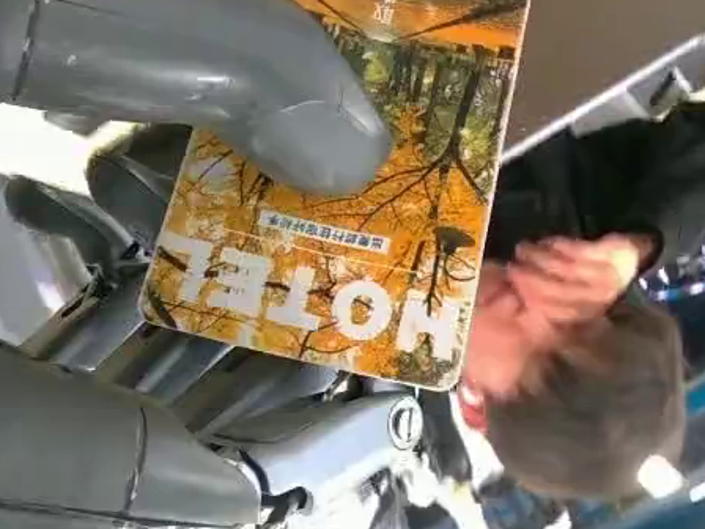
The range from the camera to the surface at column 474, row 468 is 2.01m.
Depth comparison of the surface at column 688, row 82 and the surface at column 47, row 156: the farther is the surface at column 688, row 82.
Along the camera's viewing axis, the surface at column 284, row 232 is 0.12m out.
